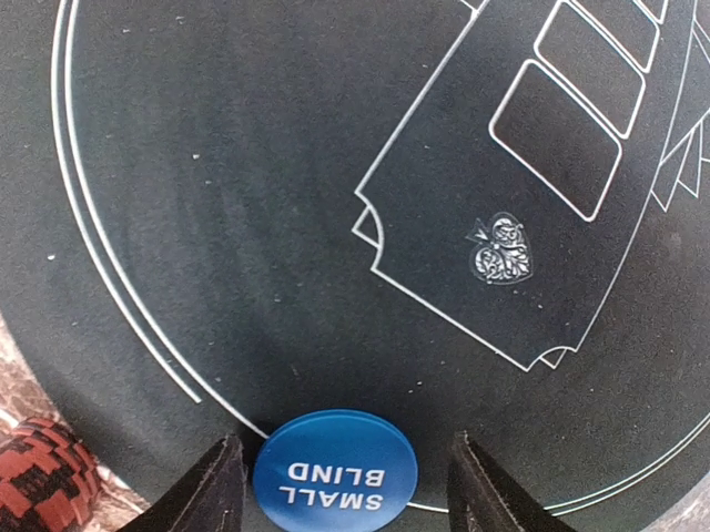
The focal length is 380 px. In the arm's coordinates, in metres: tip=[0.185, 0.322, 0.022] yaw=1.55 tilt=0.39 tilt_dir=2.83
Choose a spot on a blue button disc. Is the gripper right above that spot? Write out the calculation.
Blue button disc: at (336, 470)
Where the gripper would land: (345, 457)
Error right in the picture ≈ -0.003 m
Error up in the picture ≈ -0.004 m
Picture right, in the arm's axes = (cos(yaw), sin(yaw)) = (cos(1.55), sin(1.55)) = (0.021, 1.000)
Picture up, in the arm's axes = (-sin(yaw), cos(yaw)) = (-1.000, 0.021)
Move = error right × picture right + error up × picture up = -0.003 × (0.021, 1.000) + (-0.004) × (-1.000, 0.021) = (0.004, -0.003) m
Target = tip + move = (0.185, 0.322) + (0.004, -0.003) = (0.189, 0.319) m
Length of the move = √(0.004² + (-0.003)²) = 0.005 m
Lined up (within 0.02 m)? 0.005 < 0.02, so yes
